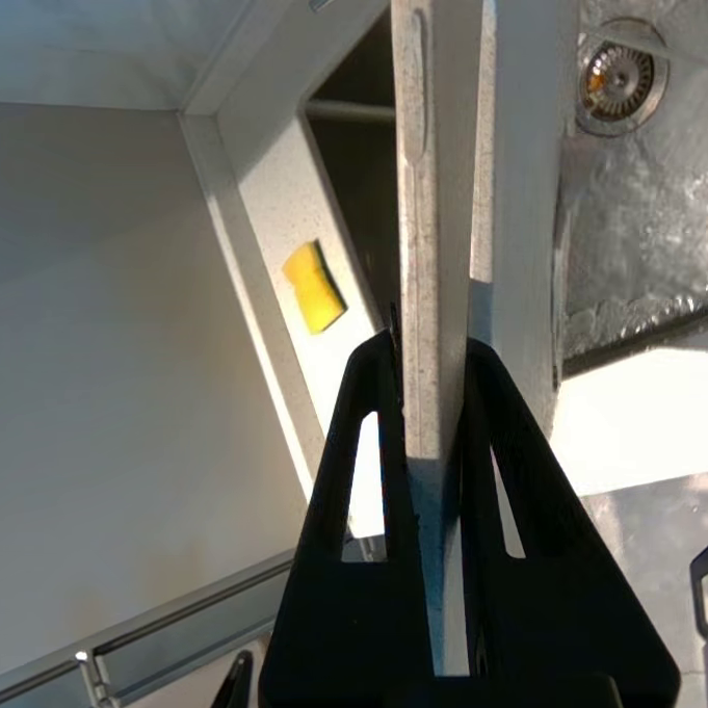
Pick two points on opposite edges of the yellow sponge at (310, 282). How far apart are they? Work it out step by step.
Physical size ≈ 10.1 cm
Opposite edges: (295, 251), (330, 324)
Size in the image = √((330 − 295)² + (324 − 251)²) = 81 px
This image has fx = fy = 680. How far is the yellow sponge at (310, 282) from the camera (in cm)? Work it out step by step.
Distance = focal length × physical size ÷ size in the image = 680 × 10.1 ÷ 81 = 84.8 cm
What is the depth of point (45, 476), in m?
0.673
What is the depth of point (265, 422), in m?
0.836
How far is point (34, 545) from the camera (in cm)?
65.4
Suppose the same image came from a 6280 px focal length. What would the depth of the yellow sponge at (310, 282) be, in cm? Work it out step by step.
Distance = focal length × physical size ÷ size in the image = 6280 × 10.1 ÷ 81 = 783.1 cm
